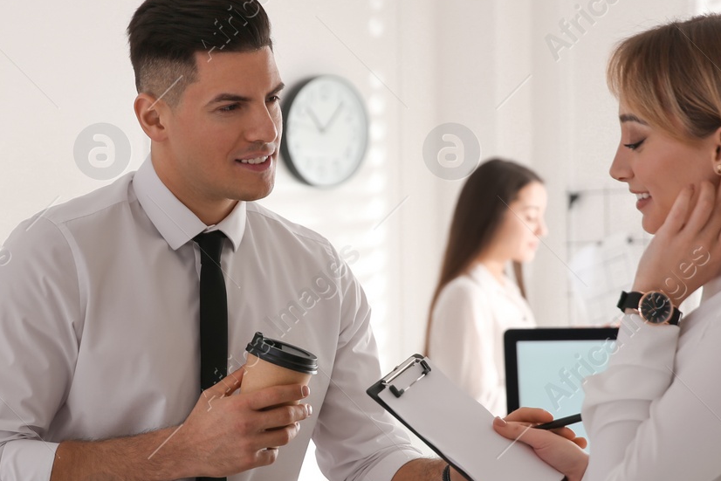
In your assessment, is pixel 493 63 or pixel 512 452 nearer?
pixel 512 452

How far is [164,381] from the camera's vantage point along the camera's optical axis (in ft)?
6.09

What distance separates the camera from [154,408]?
1.84 meters

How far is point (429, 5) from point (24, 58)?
1.79 meters

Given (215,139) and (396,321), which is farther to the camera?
(396,321)

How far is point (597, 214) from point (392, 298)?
899mm

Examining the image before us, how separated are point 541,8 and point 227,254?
321cm

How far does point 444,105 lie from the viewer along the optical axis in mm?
5212

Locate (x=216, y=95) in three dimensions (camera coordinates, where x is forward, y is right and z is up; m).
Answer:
(1.97, -0.22, 0.22)

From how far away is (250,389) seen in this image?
5.35ft

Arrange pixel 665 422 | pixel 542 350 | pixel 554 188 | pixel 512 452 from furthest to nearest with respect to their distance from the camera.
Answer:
pixel 554 188 > pixel 542 350 > pixel 512 452 > pixel 665 422

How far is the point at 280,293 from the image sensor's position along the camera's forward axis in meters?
2.03

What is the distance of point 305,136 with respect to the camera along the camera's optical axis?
15.9 ft

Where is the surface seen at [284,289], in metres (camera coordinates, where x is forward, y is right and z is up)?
(2.03, -0.12, -0.08)

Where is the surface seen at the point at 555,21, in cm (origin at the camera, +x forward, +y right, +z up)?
(489, 71, 80)

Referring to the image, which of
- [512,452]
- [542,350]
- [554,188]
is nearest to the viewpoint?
[512,452]

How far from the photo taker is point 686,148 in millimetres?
1585

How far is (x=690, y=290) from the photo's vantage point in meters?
1.56

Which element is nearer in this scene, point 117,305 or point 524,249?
point 117,305

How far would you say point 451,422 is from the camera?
5.57ft

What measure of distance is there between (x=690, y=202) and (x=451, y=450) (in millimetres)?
427

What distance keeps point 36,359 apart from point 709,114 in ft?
3.07

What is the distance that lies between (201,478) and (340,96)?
3314mm
